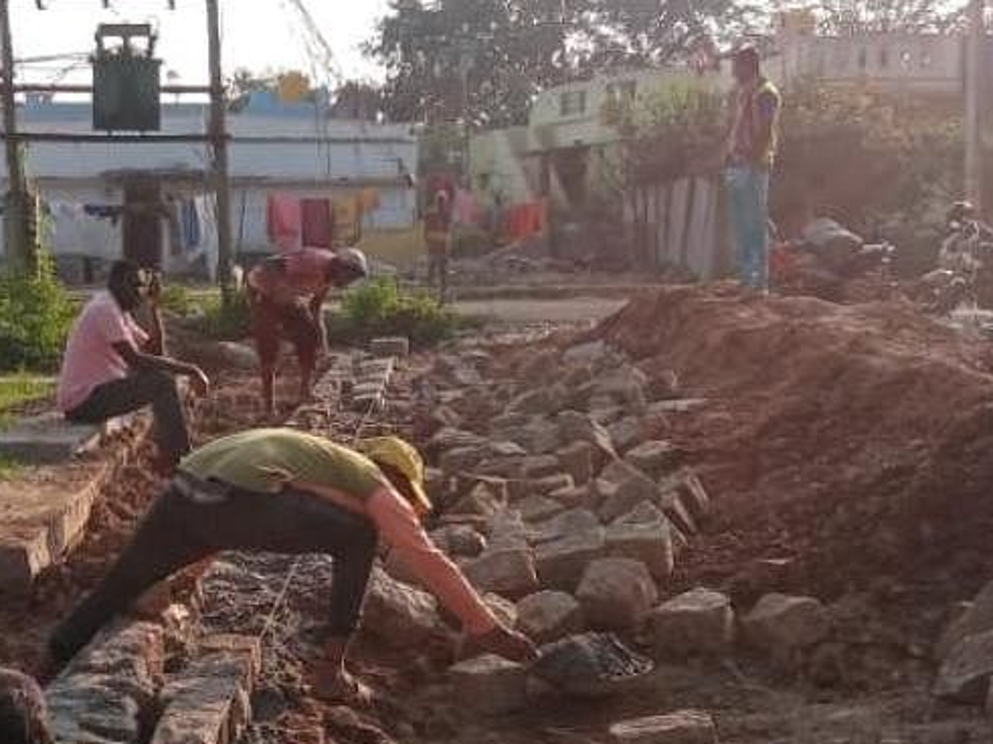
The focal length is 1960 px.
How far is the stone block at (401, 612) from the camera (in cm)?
656.6
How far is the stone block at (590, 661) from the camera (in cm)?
598.4
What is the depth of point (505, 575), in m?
7.22
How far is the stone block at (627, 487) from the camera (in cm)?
846.9
